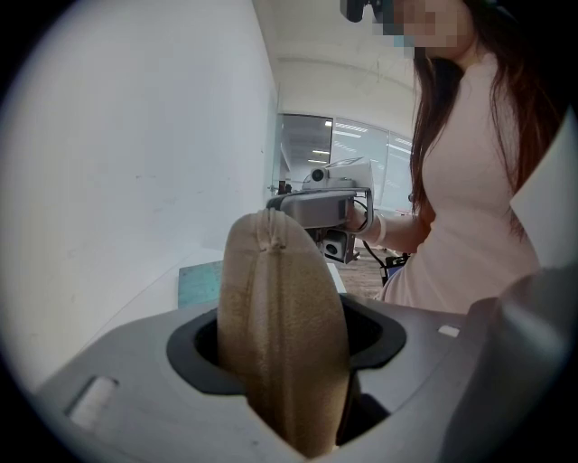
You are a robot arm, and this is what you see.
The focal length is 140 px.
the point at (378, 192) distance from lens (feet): 8
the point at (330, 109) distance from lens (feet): 6
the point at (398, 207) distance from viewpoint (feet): 9
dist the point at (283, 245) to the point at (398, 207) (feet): 12
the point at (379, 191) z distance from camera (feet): 8
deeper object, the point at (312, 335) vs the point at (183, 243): point at (183, 243)
